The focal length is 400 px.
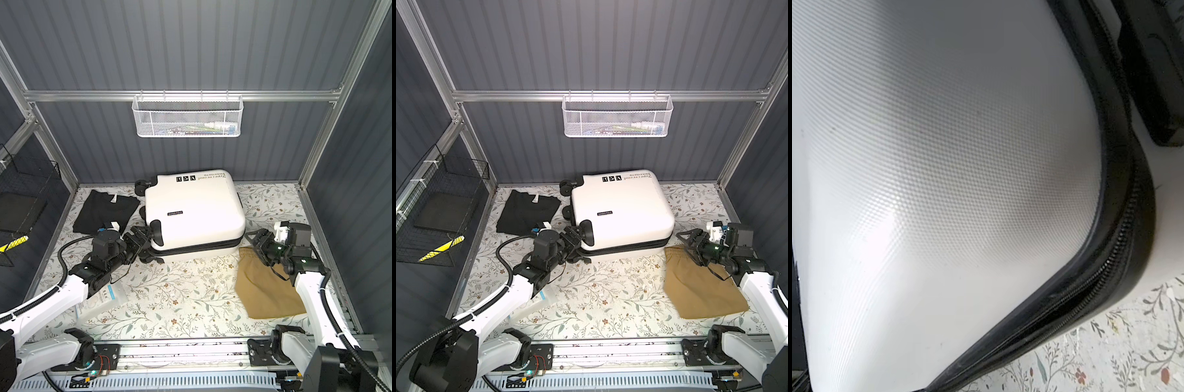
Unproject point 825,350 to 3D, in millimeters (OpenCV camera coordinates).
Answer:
(-65, 59, 172)

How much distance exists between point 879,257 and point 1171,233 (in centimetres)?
12.0

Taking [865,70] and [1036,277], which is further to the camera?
[1036,277]

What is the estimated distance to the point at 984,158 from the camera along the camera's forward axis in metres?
0.117

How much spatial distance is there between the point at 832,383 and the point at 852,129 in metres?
0.117

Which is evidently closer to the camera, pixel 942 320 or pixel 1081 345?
pixel 942 320

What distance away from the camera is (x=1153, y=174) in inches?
6.16

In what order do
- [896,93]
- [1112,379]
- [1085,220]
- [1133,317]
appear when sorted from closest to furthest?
[896,93] < [1085,220] < [1133,317] < [1112,379]

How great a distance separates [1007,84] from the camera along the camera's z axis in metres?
0.122

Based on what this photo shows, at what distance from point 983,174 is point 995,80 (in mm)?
26

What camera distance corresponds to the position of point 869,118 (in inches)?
4.50

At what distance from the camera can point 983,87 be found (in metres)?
0.118

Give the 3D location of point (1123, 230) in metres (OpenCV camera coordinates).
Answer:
(0.051, 0.012, 0.144)

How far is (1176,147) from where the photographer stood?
16.8cm

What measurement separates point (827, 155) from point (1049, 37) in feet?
0.255

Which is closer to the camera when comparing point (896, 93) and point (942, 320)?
point (896, 93)

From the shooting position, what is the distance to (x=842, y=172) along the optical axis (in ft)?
0.393

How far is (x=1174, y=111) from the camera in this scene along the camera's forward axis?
0.159 m

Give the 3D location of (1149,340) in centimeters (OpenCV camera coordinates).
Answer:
(11.6, 9.7, 27.4)

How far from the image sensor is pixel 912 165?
0.113m

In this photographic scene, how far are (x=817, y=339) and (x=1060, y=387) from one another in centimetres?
27.5

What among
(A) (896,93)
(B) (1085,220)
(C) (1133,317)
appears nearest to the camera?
(A) (896,93)

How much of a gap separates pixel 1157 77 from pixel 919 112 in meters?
0.107
